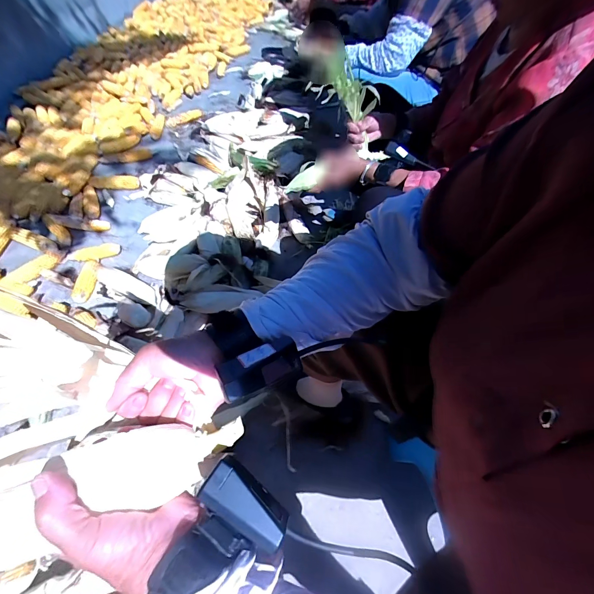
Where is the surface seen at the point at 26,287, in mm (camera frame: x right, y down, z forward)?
(-801, -28, 951)

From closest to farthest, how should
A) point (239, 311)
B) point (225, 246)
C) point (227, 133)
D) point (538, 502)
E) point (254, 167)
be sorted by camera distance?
point (538, 502) → point (239, 311) → point (225, 246) → point (254, 167) → point (227, 133)

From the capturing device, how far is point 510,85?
0.53 metres

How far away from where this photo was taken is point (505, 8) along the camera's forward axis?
0.55 meters

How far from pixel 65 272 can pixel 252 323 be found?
1.01 meters

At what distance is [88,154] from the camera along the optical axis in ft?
4.60

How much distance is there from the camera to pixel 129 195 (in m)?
1.26

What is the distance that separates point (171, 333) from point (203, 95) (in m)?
1.56

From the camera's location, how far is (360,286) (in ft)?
1.05

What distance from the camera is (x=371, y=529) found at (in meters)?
0.63

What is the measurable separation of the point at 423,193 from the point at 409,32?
0.97 meters

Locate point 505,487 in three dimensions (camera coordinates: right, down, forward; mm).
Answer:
(119, 109, 184)

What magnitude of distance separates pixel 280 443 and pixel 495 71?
2.826 ft

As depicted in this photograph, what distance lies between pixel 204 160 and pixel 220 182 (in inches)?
6.11

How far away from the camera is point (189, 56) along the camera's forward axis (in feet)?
6.48

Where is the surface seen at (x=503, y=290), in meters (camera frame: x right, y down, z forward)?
(0.132, -0.004, 0.206)

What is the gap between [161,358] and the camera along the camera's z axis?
27.8cm

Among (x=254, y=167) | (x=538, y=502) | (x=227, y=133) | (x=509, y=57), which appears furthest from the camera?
(x=227, y=133)

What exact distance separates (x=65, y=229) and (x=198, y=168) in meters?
0.51

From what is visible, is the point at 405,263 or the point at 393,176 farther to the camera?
the point at 393,176

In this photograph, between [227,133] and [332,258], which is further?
[227,133]

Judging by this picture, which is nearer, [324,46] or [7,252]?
[7,252]

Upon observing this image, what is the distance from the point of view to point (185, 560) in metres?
0.21
